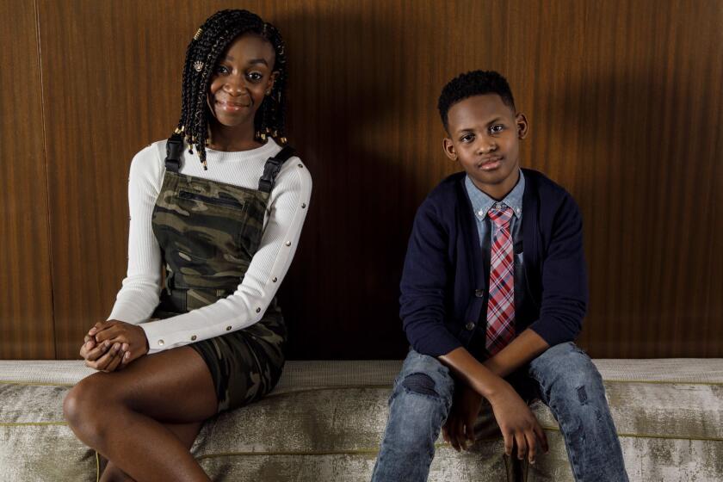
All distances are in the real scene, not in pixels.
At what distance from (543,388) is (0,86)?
1626 millimetres

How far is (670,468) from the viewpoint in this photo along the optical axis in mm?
1604

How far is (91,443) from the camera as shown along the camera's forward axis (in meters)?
1.43

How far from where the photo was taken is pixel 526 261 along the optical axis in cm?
164

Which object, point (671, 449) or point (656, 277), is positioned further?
point (656, 277)

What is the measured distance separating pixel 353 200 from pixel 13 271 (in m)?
1.00

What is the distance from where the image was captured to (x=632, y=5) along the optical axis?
6.16 ft

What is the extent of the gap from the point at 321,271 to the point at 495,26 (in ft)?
2.74

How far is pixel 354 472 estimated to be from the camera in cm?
161

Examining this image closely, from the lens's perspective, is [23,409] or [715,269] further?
[715,269]

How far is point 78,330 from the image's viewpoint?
6.78 ft

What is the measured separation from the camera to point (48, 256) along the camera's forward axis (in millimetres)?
2021

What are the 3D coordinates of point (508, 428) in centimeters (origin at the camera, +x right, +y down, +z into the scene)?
(29, 37, 141)

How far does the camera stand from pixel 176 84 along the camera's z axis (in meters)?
1.94

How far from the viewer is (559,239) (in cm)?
163

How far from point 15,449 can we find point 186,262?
22.6 inches

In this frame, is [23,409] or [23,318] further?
[23,318]

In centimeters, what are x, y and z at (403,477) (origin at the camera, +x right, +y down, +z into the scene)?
(8, 46, 137)

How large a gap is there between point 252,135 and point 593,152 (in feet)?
3.07

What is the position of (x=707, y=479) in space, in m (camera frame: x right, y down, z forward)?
(0.79, 0.55, 1.61)

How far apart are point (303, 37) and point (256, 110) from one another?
28cm
